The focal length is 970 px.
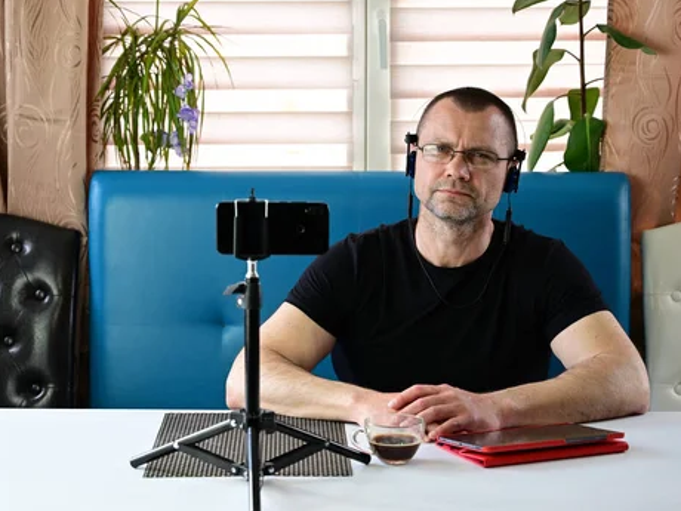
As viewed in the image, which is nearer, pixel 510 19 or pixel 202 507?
pixel 202 507

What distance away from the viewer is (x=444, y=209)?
2.00 metres

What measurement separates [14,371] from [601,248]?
1.54 meters

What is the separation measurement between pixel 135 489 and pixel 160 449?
0.32 ft

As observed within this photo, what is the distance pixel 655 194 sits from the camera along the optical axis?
263 centimetres

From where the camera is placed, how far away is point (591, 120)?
2619mm

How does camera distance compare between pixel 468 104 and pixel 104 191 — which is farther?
pixel 104 191

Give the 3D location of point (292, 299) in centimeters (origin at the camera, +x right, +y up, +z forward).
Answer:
(-10, -9, 203)

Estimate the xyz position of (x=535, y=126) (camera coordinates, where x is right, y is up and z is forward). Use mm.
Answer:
(575, 381, 2863)

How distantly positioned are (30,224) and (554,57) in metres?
1.45

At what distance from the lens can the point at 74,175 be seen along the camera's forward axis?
8.48ft

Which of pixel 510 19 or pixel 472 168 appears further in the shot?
pixel 510 19

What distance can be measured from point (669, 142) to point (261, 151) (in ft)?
3.75

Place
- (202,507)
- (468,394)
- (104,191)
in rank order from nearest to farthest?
1. (202,507)
2. (468,394)
3. (104,191)

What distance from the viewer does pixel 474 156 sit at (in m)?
2.02

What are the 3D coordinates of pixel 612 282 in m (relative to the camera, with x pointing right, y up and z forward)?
(0.70, -0.07, 2.51)

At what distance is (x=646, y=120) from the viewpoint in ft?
8.61

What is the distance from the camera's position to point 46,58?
101 inches

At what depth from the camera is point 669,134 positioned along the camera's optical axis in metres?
2.63

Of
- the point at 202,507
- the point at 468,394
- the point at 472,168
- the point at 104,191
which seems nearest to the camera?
the point at 202,507

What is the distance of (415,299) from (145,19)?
4.20ft

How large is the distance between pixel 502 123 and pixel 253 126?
957 mm

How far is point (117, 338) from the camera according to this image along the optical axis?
249 centimetres
